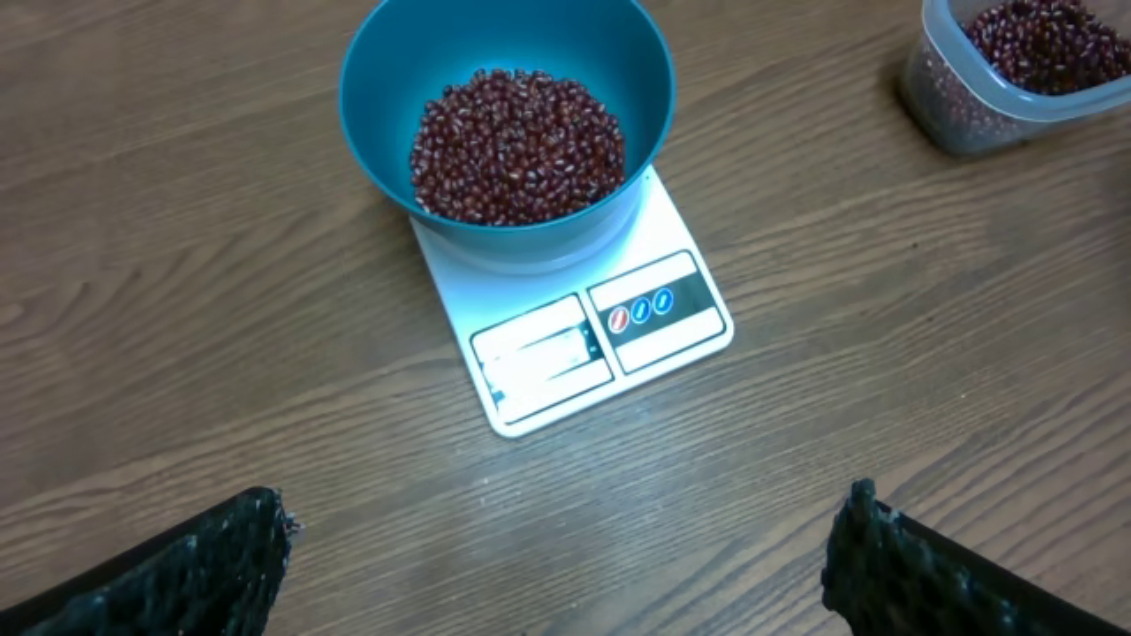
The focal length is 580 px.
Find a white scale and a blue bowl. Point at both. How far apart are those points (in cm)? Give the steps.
White scale: at (587, 320), depth ≈ 33.1 cm
Blue bowl: at (591, 41), depth ≈ 33.3 cm
Difference in the image plane ≈ 16.3 cm
Depth difference = 33.3 − 33.1 = 0.2 cm
Total distance = √(difference in the image plane² + depth difference²) = √(16.3² + 0.2²) = 16.3 cm
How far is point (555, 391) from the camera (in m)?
0.32
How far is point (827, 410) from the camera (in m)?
0.34
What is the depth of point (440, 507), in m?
0.32
